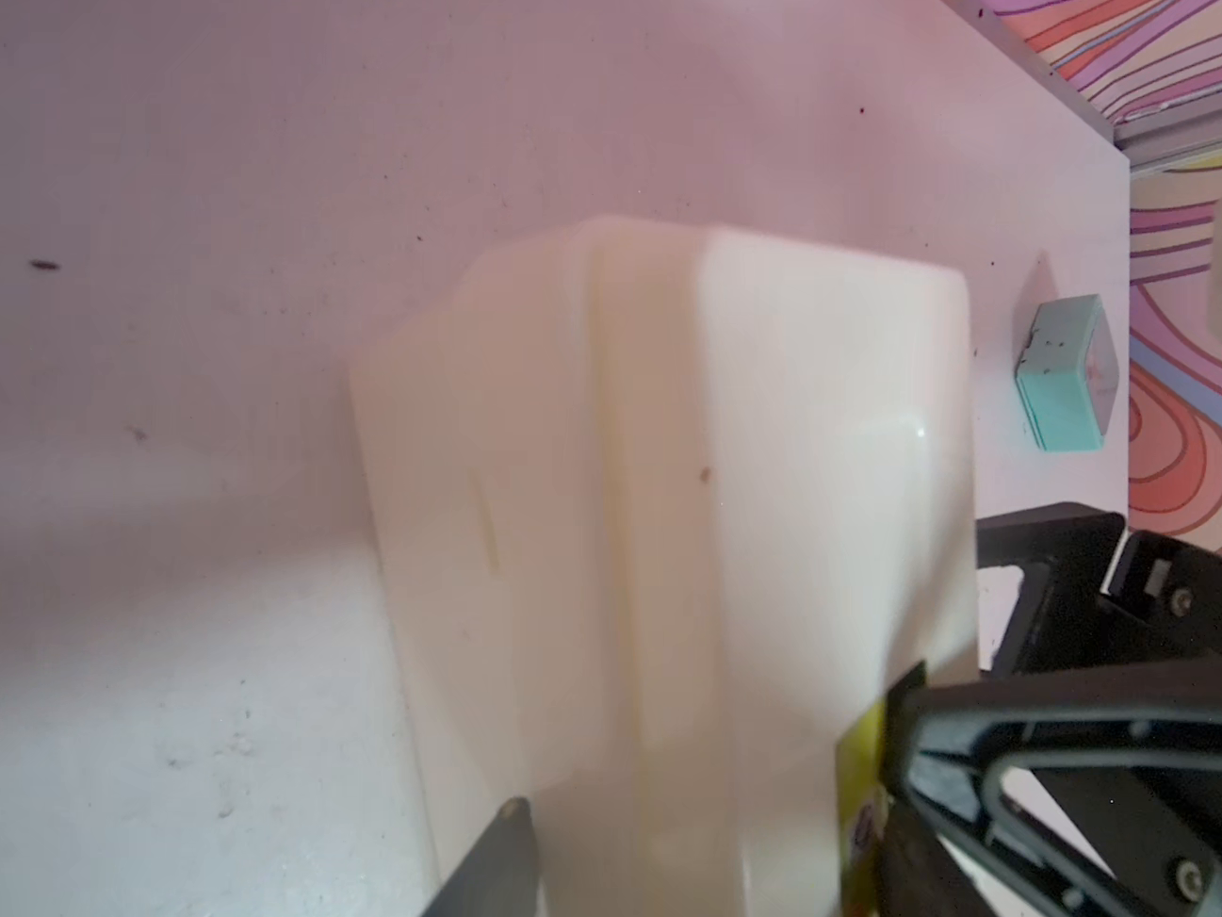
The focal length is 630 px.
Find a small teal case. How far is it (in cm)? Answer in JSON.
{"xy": [1061, 377], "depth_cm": 32.4}
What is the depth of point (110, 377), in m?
0.10
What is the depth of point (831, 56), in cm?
22.7
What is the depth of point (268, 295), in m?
0.12
